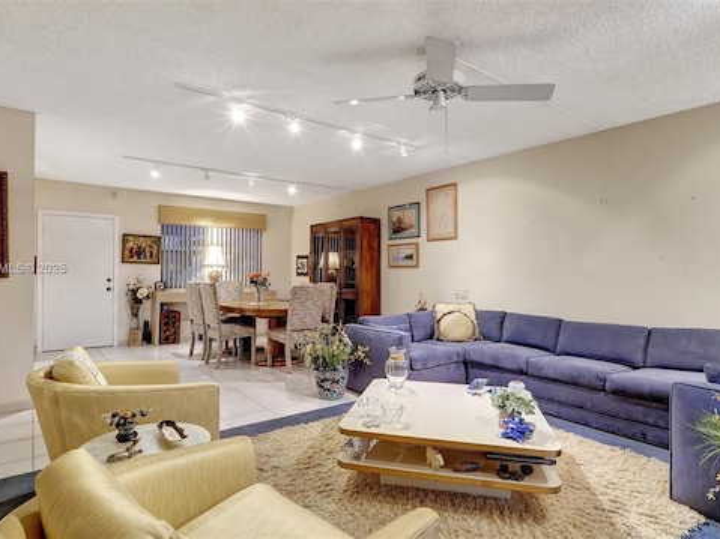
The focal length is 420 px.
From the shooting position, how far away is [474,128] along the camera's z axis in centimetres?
387

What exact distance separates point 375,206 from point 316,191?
1076 millimetres

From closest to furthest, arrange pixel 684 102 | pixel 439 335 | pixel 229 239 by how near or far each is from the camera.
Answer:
pixel 684 102 < pixel 439 335 < pixel 229 239

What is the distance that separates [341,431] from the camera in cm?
220

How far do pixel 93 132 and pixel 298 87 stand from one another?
2298 mm

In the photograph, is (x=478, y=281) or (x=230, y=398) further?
(x=478, y=281)

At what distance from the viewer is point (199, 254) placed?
7.40 metres

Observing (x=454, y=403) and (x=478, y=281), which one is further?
(x=478, y=281)

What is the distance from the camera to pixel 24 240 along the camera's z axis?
3.51 meters

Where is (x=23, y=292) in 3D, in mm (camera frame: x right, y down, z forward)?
(-2807, 188, 3493)

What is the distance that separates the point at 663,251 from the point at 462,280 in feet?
6.70

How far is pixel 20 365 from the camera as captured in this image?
3.49 metres

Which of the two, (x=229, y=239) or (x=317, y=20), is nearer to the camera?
(x=317, y=20)

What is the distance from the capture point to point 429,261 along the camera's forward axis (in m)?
5.51

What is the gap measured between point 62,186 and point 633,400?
7316 millimetres

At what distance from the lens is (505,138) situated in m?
4.18

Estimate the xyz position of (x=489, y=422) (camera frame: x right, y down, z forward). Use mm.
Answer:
(705, 838, 2324)

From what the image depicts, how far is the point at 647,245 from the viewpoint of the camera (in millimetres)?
3677

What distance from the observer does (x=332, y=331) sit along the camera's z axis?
184 inches

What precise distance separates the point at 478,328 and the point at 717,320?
1986 mm

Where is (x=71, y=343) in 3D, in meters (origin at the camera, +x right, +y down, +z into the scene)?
(-4.28, 1.09, 6.23)

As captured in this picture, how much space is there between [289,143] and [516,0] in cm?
270

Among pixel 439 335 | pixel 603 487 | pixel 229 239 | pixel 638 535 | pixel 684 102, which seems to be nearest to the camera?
pixel 638 535
